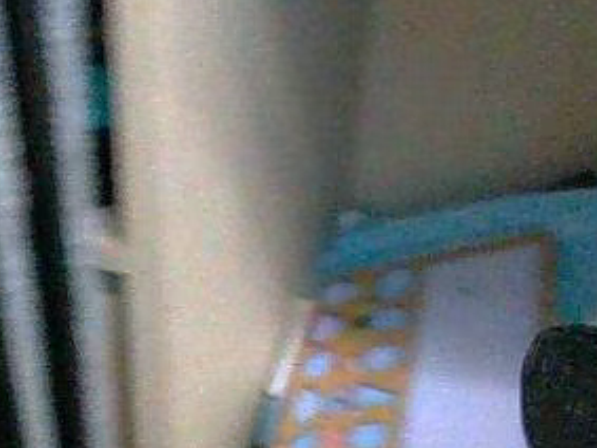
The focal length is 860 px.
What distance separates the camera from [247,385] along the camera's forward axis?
65.7cm

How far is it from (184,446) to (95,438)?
17.0 centimetres

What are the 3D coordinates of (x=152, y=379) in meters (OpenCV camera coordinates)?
(-0.091, 0.097, 0.526)

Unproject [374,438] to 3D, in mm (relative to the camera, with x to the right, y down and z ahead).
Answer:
(56, 160, 640)

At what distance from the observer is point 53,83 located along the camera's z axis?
300mm

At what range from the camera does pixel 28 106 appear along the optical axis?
299mm

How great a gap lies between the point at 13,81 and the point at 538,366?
239 millimetres

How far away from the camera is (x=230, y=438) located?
0.65 meters

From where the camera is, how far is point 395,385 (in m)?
0.67

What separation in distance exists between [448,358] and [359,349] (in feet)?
0.27

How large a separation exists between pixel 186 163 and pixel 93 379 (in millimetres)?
135

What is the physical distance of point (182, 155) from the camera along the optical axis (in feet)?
1.50

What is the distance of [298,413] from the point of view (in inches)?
27.35

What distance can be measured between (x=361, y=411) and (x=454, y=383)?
74mm

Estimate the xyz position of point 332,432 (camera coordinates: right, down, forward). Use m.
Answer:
(0.026, 0.162, 0.663)

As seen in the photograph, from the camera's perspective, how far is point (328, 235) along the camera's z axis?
2.478 ft

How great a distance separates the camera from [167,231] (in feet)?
1.53
